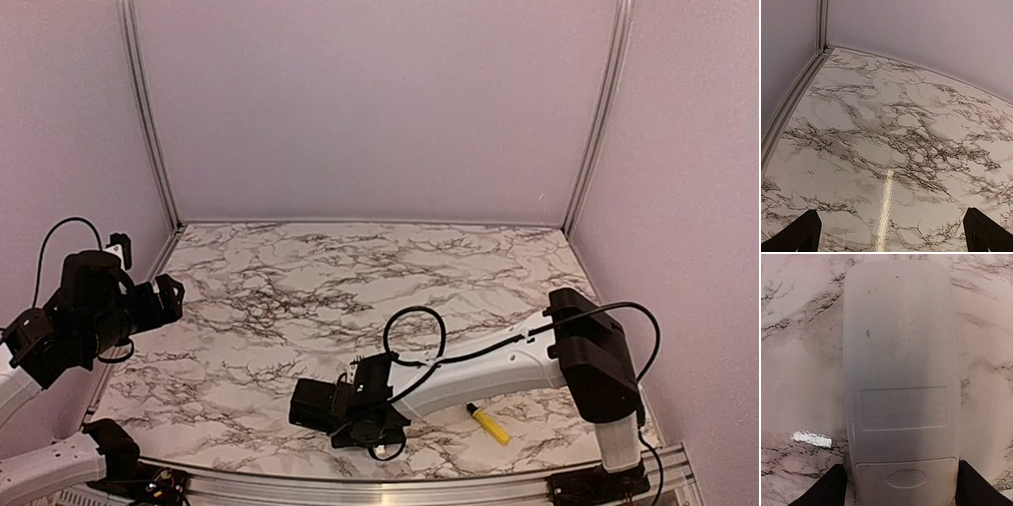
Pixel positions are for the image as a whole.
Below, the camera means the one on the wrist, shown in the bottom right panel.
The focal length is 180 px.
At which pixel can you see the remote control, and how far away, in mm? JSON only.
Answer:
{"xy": [900, 348], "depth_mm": 76}

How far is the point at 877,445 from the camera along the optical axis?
7.8cm

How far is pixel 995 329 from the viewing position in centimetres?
9.2

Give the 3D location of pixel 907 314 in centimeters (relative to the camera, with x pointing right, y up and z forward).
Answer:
(0.9, 2.9, 7.6)

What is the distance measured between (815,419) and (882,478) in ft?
0.162

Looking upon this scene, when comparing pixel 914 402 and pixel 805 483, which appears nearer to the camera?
pixel 914 402

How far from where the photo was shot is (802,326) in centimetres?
9.6

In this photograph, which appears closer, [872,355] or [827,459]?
[872,355]

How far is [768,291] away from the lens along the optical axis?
0.097 meters

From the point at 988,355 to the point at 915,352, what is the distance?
4.9cm

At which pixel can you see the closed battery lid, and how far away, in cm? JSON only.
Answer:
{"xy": [905, 477], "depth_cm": 7.7}

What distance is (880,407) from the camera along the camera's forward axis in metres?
0.077

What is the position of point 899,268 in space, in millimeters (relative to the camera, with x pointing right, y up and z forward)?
(5, 53, 76)

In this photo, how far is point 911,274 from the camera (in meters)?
0.075

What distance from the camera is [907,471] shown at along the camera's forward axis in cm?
7.7

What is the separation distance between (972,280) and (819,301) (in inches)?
3.72

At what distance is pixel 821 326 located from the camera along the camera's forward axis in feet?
0.315

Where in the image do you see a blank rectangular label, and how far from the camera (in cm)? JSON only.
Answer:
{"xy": [904, 408], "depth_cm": 7.7}
